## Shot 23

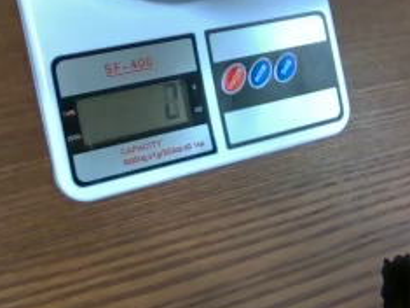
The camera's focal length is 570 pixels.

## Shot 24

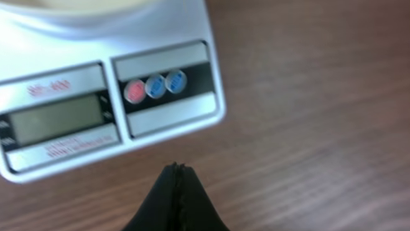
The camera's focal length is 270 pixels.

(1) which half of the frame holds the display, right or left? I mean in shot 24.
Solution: left
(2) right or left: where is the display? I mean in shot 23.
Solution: left
